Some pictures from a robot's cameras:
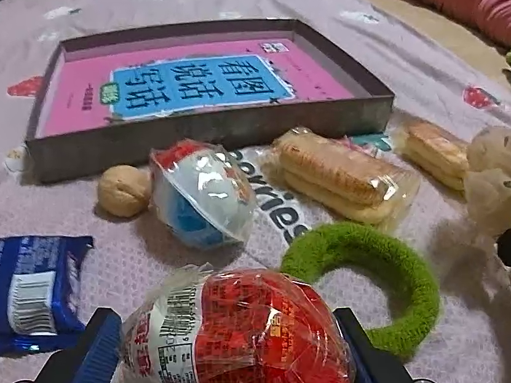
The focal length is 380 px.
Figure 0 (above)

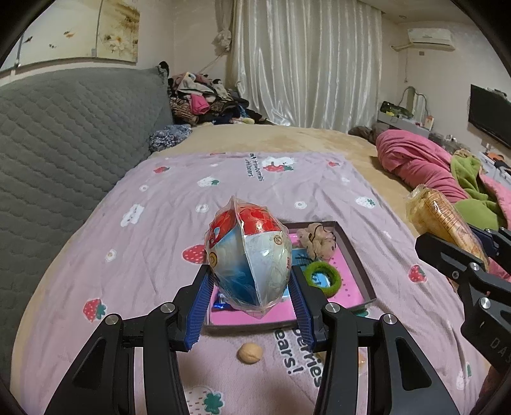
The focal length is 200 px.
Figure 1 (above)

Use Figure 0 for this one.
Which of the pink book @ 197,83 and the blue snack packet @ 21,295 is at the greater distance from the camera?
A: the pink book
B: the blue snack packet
A

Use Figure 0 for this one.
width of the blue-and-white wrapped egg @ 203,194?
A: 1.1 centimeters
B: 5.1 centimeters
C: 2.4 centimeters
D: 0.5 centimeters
B

